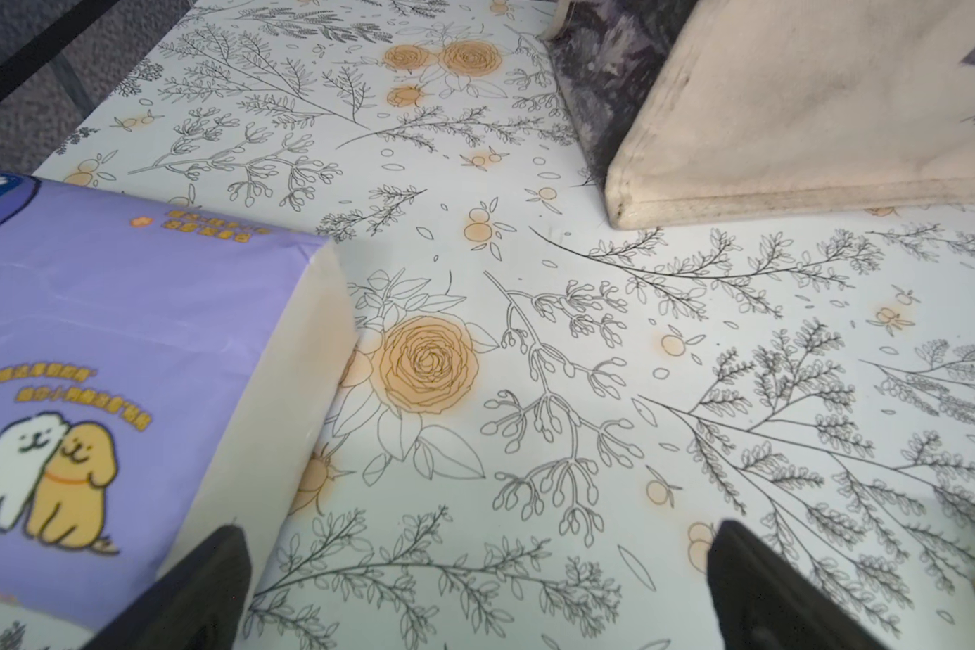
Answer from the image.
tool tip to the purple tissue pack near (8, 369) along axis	2 cm
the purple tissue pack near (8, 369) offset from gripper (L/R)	left 10 cm
